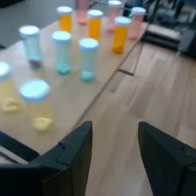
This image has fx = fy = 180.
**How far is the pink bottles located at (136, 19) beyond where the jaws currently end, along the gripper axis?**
295 mm

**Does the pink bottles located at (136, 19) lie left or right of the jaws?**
right

